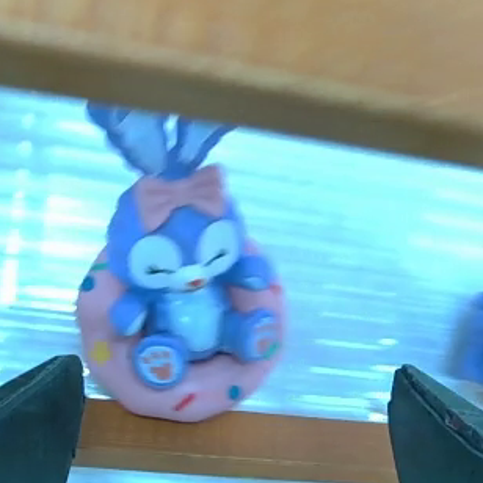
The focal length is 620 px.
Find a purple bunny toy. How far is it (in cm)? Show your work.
Pixel: (179, 254)
Edges: (106, 248), (245, 234)
Size in pixels = √((245 - 106)² + (248 - 234)²) = 140 px
Real size ≈ 3.5 cm
Depth = focal length × real size / size in pixels = 620 × 3.5 / 140 = 15.5 cm
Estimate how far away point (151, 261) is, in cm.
15.0
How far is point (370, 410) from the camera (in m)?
0.215
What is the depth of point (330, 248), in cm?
22.4
